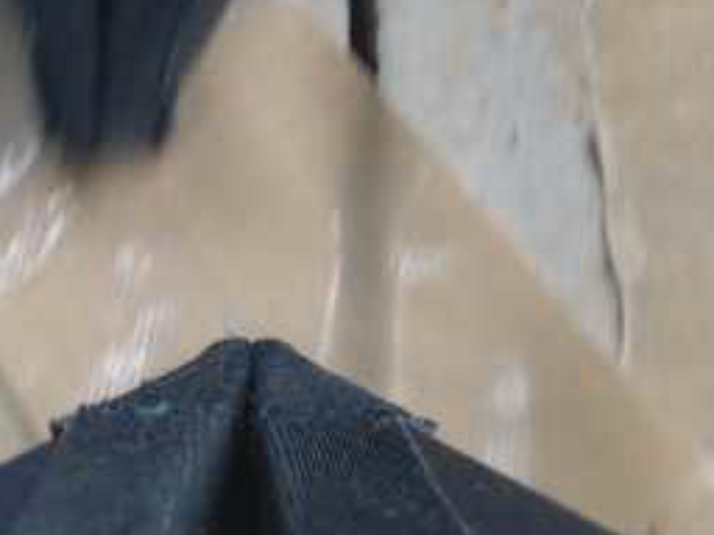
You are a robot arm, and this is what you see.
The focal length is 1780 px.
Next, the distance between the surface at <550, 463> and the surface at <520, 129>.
3.3 centimeters
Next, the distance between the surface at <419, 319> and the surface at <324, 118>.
2.3 centimeters
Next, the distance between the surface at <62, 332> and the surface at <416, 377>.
3.1 centimeters
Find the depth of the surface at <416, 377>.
14.9 centimeters
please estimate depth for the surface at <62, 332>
15.3 centimeters
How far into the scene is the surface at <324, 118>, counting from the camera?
16.3 centimeters
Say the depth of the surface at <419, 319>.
15.2 centimeters
